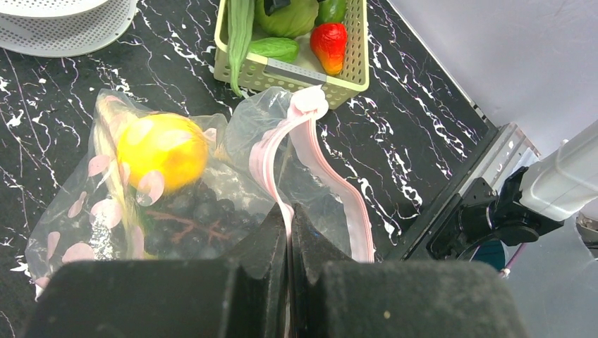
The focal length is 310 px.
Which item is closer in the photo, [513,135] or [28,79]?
[28,79]

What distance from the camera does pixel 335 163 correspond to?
461mm

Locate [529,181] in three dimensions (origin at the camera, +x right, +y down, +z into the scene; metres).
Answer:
(0.292, 0.011, 0.372)

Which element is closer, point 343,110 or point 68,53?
point 68,53

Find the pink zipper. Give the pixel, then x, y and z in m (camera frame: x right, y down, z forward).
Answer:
(339, 191), at (0.027, 0.011, 0.181)

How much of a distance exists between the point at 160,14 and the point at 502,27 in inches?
23.45

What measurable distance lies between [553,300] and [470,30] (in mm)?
532

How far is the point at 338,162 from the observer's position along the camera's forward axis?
46.4cm

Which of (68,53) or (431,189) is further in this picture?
(431,189)

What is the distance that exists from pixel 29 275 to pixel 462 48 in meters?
0.784

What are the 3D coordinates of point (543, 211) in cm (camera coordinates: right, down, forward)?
(30.8, 4.9, 37.1)

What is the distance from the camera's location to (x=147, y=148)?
25.8 centimetres

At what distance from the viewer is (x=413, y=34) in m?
0.620

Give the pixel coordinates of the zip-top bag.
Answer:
(233,183)

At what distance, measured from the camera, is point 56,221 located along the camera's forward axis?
1.009 ft

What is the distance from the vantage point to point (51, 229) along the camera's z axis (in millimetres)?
305

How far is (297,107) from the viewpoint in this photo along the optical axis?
14.8 centimetres

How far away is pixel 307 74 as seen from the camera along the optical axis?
1.252 feet

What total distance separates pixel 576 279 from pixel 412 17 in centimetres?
62.1
